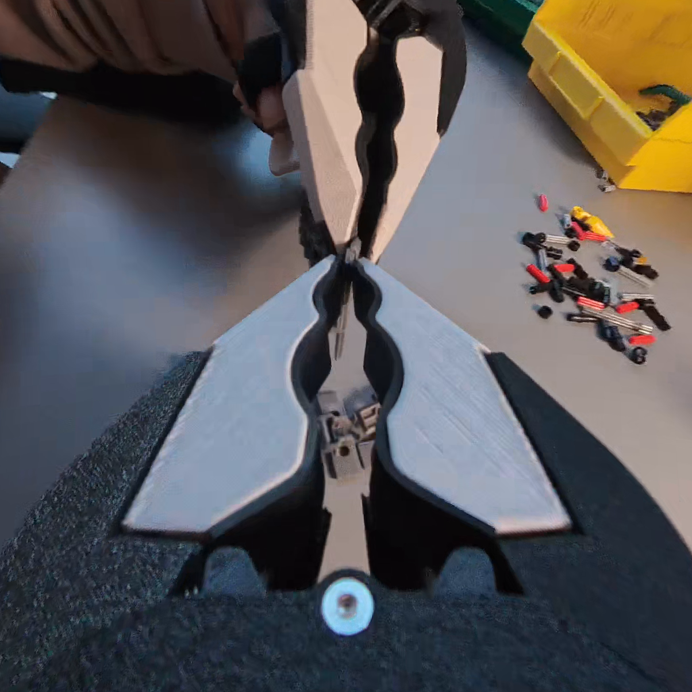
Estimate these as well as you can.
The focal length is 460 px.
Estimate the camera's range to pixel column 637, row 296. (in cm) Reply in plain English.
Looks like 29.3 centimeters.
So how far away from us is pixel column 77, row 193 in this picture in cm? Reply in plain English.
Pixel column 77, row 193 sits about 24.9 centimeters away.
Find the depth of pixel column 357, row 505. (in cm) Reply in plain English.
Approximately 19.1 centimeters.
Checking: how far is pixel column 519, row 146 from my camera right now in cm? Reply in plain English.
Roughly 38.0 centimeters from the viewpoint.
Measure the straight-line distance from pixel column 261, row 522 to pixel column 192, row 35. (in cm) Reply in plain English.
~26.8 centimeters
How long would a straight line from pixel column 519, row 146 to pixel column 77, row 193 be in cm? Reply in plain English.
Around 33.5 centimeters, point to point.
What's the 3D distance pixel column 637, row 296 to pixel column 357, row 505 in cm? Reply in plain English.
Roughly 23.0 centimeters.
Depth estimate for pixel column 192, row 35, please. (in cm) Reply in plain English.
That's 23.8 centimeters.
